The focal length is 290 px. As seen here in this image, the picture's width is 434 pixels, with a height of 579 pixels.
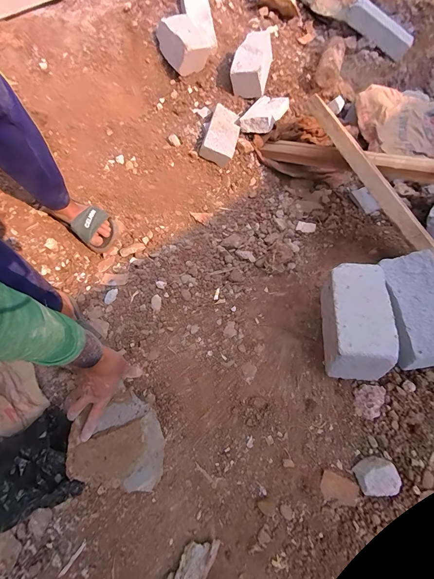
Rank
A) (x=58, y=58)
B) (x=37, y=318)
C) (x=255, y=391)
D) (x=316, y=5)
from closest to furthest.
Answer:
1. (x=37, y=318)
2. (x=255, y=391)
3. (x=58, y=58)
4. (x=316, y=5)

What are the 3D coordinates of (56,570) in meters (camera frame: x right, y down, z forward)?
(-0.282, 0.495, 0.506)

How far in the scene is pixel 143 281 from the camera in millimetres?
838

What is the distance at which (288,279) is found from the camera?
81.0cm

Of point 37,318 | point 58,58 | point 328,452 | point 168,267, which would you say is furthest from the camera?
point 58,58

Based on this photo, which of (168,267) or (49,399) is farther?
(168,267)

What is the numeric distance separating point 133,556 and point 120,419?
23.0cm

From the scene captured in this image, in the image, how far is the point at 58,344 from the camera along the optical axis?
15.18 inches

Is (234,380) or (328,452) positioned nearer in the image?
(328,452)

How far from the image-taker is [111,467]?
49.1cm

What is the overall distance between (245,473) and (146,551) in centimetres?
21.4

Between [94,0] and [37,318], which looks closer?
[37,318]

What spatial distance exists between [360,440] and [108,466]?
0.457 metres

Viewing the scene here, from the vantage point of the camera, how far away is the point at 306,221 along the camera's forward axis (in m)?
0.934

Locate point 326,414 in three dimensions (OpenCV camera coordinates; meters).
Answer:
(0.218, 0.247, 0.571)

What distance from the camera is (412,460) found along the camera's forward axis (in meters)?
0.506

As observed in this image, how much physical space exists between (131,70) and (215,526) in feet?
4.663

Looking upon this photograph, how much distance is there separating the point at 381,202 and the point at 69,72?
1.152 meters

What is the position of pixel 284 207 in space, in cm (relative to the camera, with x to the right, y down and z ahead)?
(22.5, -27.5, 96.1)

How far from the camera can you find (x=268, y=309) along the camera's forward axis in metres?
0.741

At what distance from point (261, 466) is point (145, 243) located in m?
0.656

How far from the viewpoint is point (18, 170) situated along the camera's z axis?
0.675 metres

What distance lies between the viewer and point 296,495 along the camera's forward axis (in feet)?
1.677
